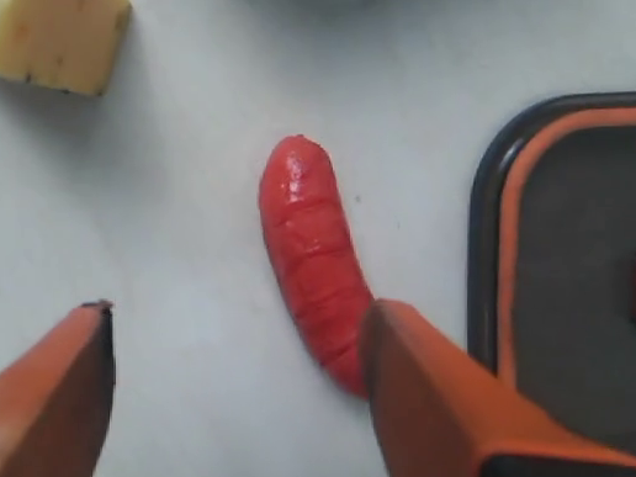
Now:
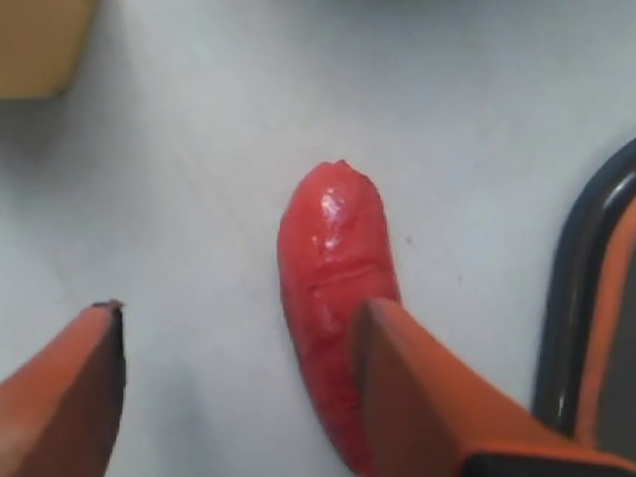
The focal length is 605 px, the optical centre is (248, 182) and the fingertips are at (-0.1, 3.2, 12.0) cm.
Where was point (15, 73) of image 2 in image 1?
[74, 72]
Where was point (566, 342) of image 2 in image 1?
[483, 273]
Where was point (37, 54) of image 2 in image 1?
[87, 62]
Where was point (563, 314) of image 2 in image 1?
[480, 250]
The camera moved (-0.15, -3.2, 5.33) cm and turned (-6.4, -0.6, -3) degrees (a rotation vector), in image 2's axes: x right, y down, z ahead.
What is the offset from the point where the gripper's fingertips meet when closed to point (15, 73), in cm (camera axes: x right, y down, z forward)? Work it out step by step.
Match in image 1: (74, 72)
Lens distortion: small
Without the rotation = (74, 72) rotated by (6.4, 0.6, 3) degrees = (84, -8)
Parallax in y = -8 - 73 = -81 px
Pixels from centre = -8 - 182 = -190 px
Depth = (focal length * move down - pixels from centre * move ahead) / parallax = (605 * (-3.2) - (-190) * 5.33) / (-81) = (-1936 - (-1012.7)) / (-81) = -923.3 / (-81) = 11.4 cm
Right of the camera = (x - centre x) * depth / focal length = (15 - 248) * 11.4 / 605 = -4.4 cm
Down from the camera = (y - centre y) * depth / focal length = (73 - 182) * 11.4 / 605 = -2.1 cm
Offset = (right, down, depth) - fingertips = (-4.4, -2.1, 11.4) - (-0.1, 3.2, 12.0) = (-4.3, -5.3, -0.6) cm
Between the fingers? no
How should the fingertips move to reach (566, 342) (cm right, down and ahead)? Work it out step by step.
Match in image 1: (483, 273)
Lens distortion: small
Without the rotation = (483, 273) rotated by (6.4, 0.6, 3) degrees = (484, 217)
Parallax in y = 217 - 342 = -125 px
Pixels from centre = 217 - 182 = 35 px
Depth = (focal length * move down - pixels from centre * move ahead) / parallax = (605 * (-3.2) - 35 * 5.33) / (-125) = (-1936 - 186.55) / (-125) = -2122.55 / (-125) = 17.0 cm
Right of the camera: about 8.8 cm
Down from the camera: about 4.4 cm
Offset = (right, down, depth) - fingertips = (8.8, 4.4, 17.0) - (-0.1, 3.2, 12.0) = (8.9, 1.2, 5.0) cm
Between the fingers? no
